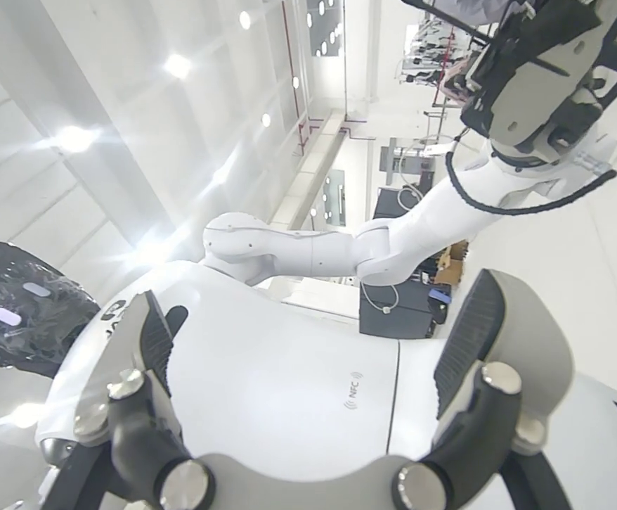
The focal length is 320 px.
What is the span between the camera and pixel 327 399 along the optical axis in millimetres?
312

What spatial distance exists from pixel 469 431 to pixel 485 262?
394.2 cm

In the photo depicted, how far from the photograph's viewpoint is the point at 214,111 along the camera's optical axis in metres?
5.728

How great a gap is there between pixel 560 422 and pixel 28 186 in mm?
5937

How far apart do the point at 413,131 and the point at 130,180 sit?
5.651 m

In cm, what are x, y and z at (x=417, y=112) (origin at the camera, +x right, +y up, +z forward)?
(229.1, 297.7, 670.0)

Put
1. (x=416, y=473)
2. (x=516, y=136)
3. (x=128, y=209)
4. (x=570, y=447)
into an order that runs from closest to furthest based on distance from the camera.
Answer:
(x=416, y=473) → (x=516, y=136) → (x=570, y=447) → (x=128, y=209)

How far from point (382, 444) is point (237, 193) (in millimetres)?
6654

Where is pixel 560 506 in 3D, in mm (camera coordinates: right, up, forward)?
(51, -51, 61)

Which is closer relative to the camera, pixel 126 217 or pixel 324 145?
pixel 126 217

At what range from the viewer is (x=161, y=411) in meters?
0.080

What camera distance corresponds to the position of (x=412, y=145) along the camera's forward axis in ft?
22.360

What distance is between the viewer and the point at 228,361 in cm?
34.6

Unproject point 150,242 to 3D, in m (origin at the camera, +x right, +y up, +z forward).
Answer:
(-2.870, 0.217, 5.663)

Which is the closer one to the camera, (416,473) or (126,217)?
(416,473)

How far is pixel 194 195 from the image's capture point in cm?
579.1

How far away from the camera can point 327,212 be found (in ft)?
24.299

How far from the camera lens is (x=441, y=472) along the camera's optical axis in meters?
0.059

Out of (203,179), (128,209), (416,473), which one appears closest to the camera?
(416,473)

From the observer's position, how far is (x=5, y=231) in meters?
4.369

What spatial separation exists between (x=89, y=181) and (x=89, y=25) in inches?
79.41

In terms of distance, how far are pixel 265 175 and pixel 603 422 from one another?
7.149m

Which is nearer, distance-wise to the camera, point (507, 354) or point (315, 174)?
point (507, 354)
